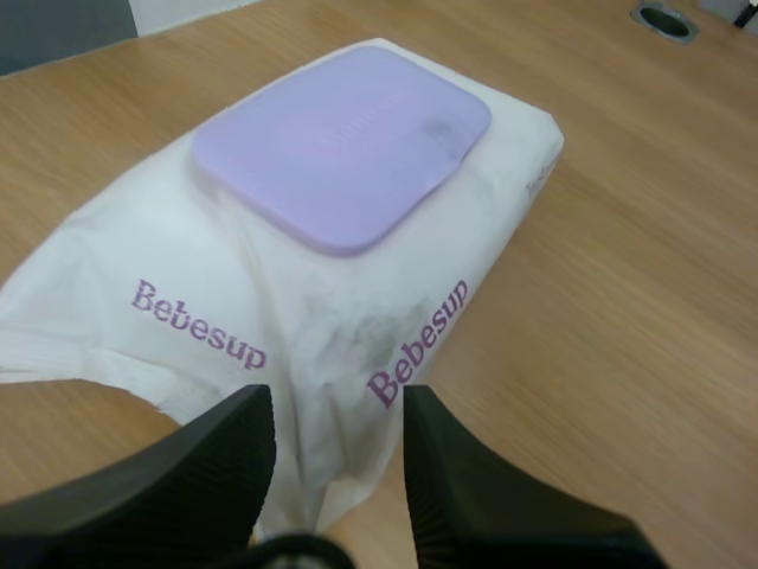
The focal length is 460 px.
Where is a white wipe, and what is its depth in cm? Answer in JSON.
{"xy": [167, 295], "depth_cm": 13.1}
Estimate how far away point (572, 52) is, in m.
0.40
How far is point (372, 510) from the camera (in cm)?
16.7
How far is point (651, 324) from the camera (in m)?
0.25
